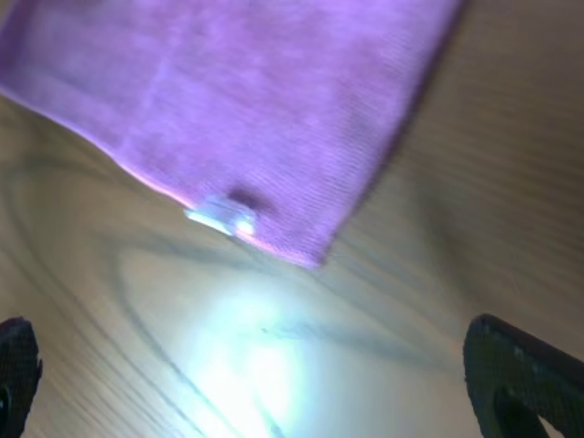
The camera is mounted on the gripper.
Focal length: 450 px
### Report fingertip-to-purple cloth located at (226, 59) range.
Close to 172 mm.

